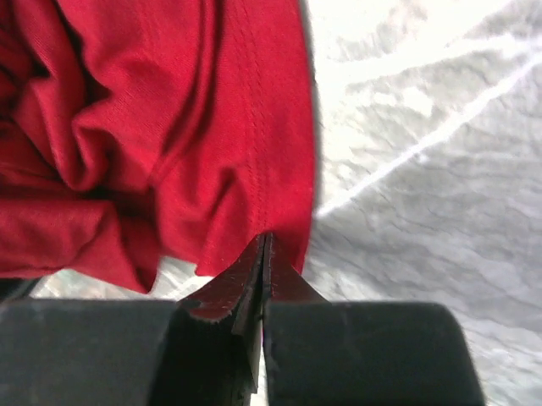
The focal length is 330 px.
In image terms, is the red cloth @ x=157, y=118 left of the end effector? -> Yes
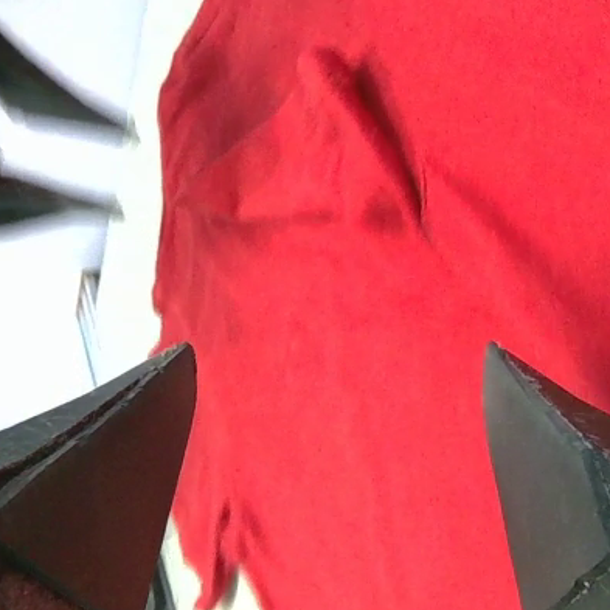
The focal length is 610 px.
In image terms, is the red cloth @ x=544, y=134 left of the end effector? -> No
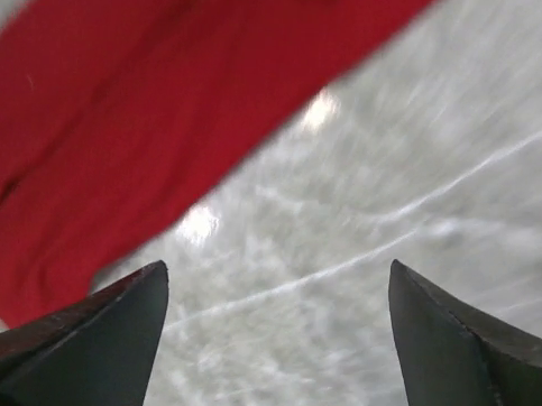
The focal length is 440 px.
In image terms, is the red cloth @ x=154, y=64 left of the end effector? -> Yes
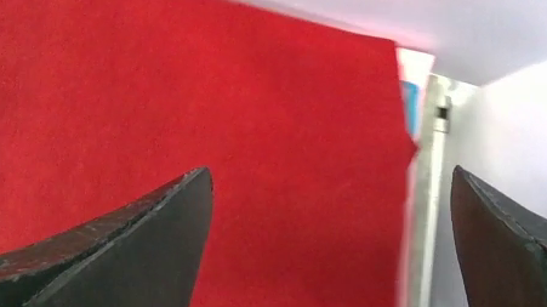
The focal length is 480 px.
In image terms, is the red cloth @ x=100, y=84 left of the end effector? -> Yes
